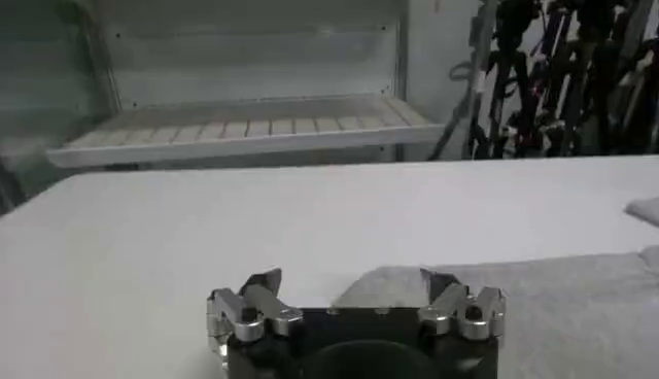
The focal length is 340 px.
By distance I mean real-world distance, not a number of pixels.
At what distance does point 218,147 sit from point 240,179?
367 millimetres

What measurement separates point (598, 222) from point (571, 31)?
968 millimetres

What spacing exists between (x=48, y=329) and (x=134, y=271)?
6.5 cm

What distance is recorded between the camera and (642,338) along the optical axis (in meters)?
0.215

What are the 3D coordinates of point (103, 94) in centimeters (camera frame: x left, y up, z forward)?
(68.0, 29.9, 101.0)

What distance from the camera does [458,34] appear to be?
0.747 m

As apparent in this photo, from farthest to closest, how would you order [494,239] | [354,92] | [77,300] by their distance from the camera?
[354,92] > [494,239] > [77,300]

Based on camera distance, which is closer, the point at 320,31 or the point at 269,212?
the point at 269,212

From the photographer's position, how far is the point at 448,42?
2.623 ft

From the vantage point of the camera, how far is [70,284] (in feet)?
0.879

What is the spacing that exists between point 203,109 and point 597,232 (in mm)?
1006

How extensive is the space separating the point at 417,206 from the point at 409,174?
0.275ft

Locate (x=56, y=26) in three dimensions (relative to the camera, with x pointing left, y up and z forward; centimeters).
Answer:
(68.2, 41.7, 83.9)

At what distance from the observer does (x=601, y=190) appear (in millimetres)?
393

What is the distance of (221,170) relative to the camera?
1.523ft

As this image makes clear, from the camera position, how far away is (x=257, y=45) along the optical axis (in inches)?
40.96

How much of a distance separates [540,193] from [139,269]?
0.420 m

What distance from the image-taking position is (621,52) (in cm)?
115.6

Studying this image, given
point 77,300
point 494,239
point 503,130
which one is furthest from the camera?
point 503,130

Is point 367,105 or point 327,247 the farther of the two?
point 367,105

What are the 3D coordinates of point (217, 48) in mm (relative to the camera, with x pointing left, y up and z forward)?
(342, 440, 1027)

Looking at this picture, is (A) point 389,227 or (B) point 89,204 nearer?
(A) point 389,227

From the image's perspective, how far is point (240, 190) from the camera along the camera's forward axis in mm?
413
